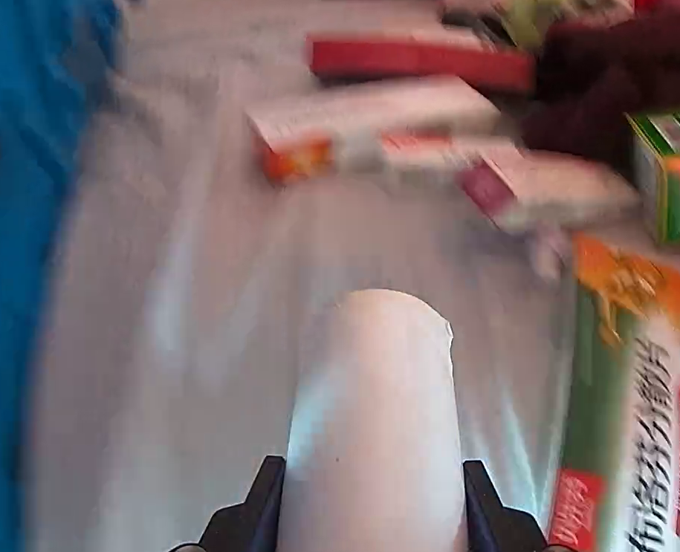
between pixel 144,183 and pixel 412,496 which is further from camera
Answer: Pixel 144,183.
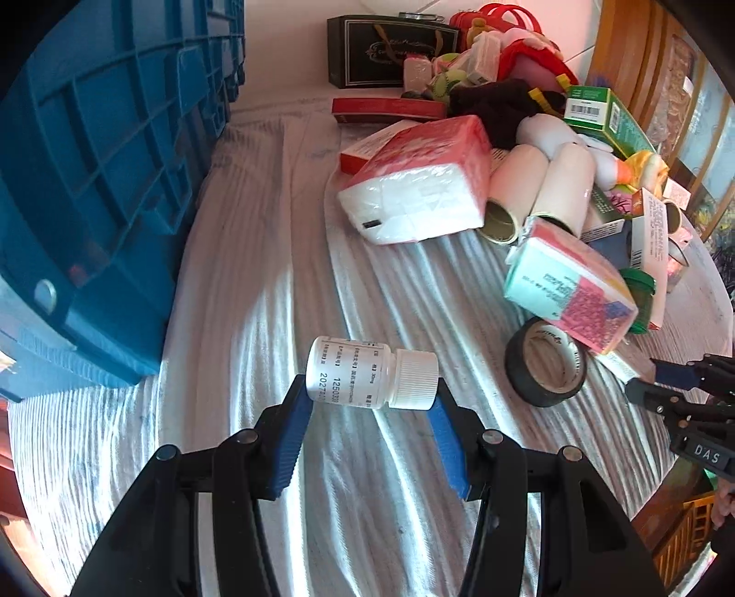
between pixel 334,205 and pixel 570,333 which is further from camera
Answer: Pixel 334,205.
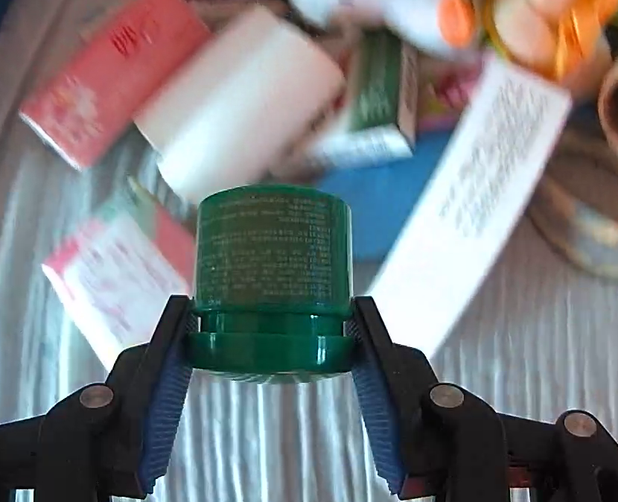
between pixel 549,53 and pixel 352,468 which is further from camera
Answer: Pixel 352,468.
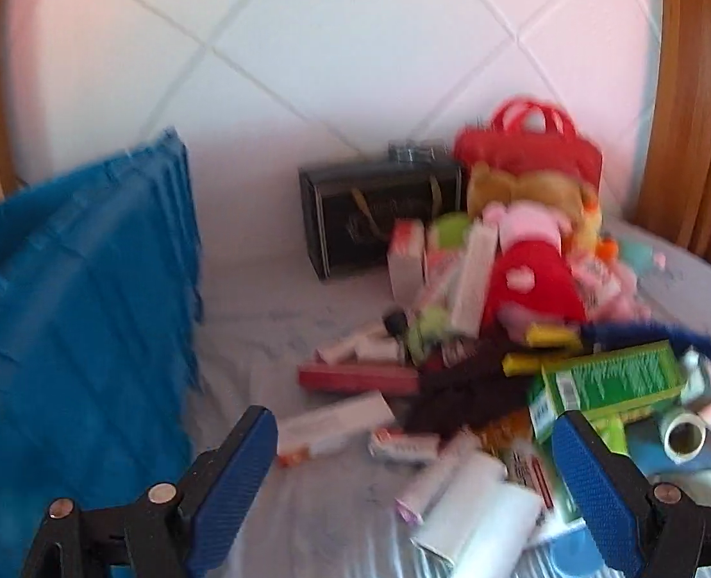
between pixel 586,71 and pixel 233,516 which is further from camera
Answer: Pixel 586,71.
